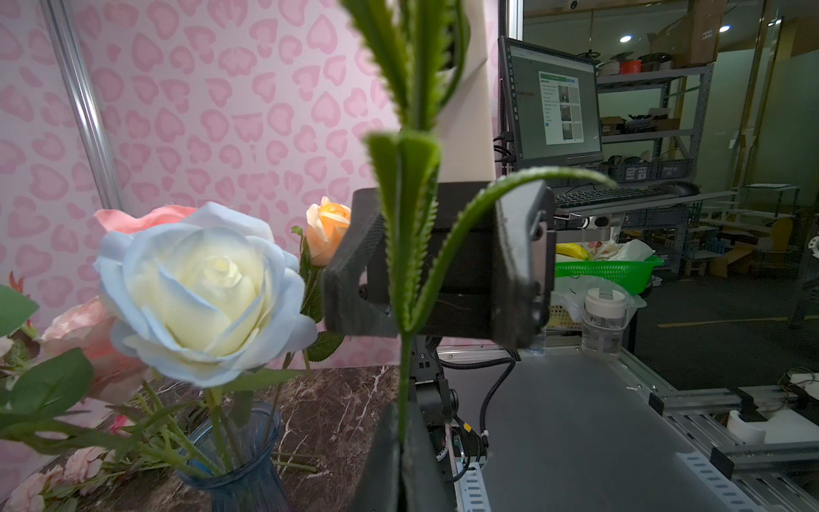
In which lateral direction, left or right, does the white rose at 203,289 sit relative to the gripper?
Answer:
left
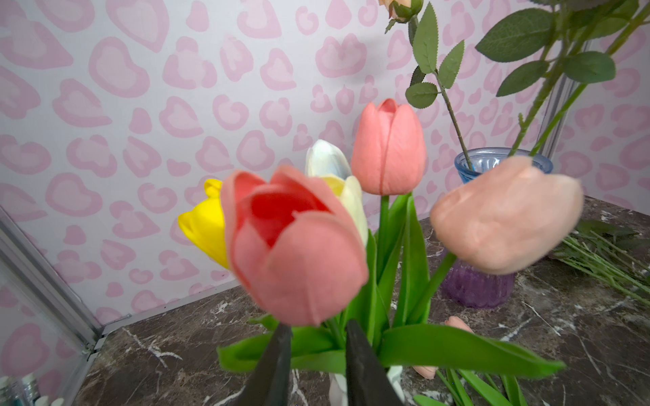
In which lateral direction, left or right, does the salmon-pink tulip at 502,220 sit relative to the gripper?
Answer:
right
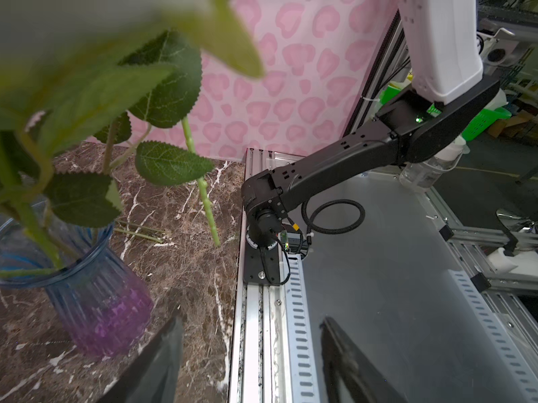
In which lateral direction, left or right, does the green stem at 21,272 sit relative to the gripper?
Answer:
left
